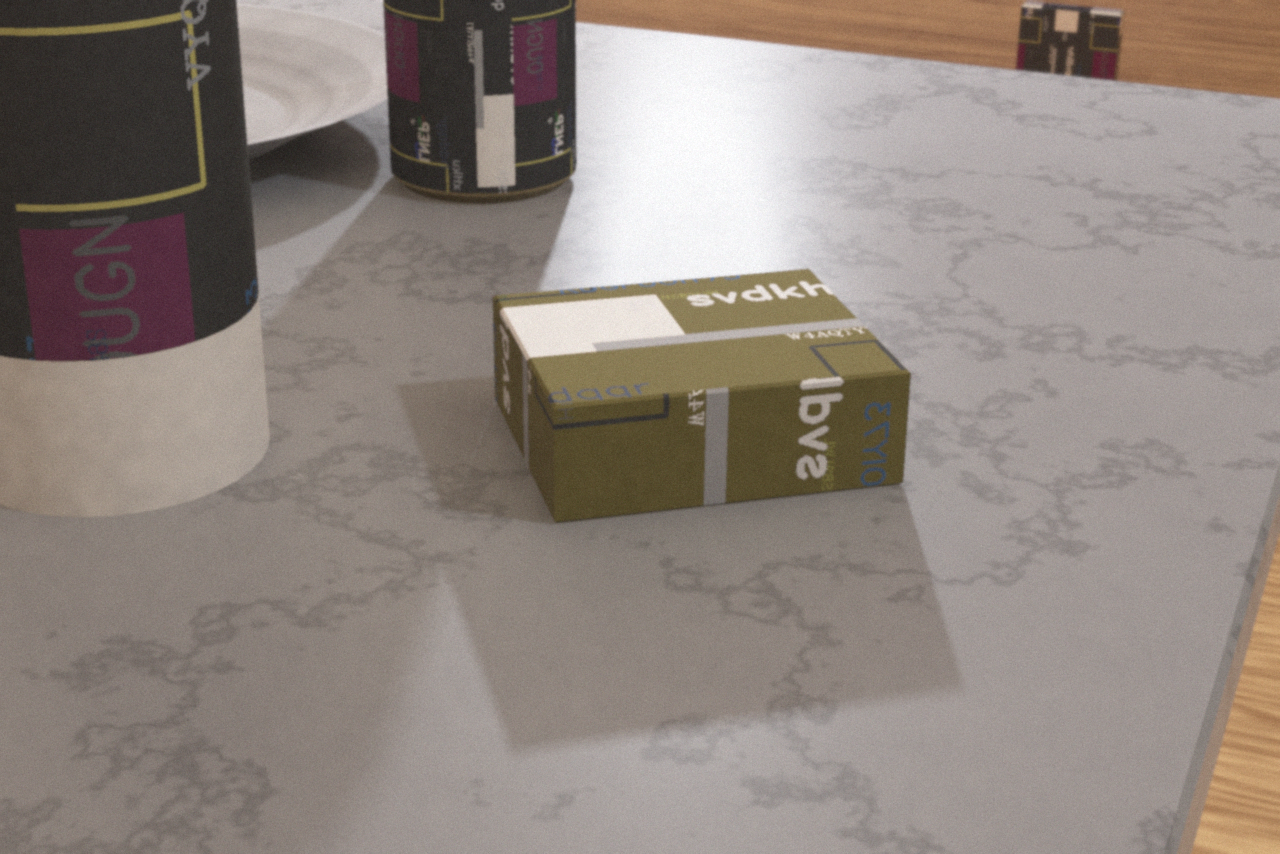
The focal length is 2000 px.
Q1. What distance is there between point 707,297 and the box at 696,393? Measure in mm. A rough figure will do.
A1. 61 millimetres

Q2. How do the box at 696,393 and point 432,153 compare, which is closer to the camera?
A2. the box at 696,393

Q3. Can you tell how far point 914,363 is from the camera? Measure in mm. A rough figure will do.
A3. 563 millimetres

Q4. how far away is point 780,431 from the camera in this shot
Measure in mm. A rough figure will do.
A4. 478 millimetres

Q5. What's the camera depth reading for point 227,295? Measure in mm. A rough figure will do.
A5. 474 millimetres

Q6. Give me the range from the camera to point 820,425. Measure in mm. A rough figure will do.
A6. 480 millimetres

